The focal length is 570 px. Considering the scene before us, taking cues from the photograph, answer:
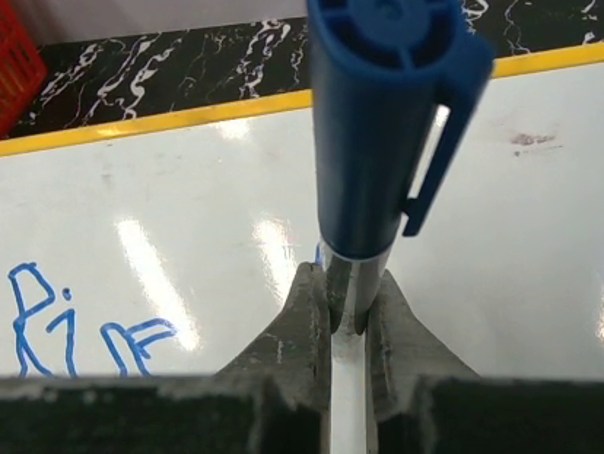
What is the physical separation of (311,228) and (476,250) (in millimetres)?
55

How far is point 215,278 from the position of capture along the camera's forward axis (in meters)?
0.21

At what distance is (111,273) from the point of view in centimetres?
22.0

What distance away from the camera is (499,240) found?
17.3 cm

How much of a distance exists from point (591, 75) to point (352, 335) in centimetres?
10.6

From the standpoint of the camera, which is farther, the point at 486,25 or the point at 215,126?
the point at 486,25

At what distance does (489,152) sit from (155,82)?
513 millimetres

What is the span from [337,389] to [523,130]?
4.12 inches

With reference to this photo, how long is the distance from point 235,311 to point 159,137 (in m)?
0.07

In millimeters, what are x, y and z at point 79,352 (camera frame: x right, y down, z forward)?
(-84, 47, 227)

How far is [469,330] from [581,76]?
0.09m

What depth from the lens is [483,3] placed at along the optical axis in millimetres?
533

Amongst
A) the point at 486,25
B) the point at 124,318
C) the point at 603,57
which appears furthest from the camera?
the point at 486,25

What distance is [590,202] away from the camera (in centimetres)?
16.3

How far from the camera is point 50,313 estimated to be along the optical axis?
0.755 feet

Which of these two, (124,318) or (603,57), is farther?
(124,318)

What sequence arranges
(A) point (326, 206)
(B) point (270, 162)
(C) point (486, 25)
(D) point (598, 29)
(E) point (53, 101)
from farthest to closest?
1. (E) point (53, 101)
2. (C) point (486, 25)
3. (D) point (598, 29)
4. (B) point (270, 162)
5. (A) point (326, 206)

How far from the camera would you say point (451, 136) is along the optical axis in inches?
2.31

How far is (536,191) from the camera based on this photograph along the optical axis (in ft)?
0.55

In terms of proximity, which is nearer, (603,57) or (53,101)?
(603,57)

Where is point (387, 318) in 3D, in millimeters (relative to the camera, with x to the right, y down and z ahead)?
(16, 17, 105)

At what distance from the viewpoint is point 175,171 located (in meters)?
0.21

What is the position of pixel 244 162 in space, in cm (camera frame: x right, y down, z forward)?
(-1.9, -2.2, 20.0)
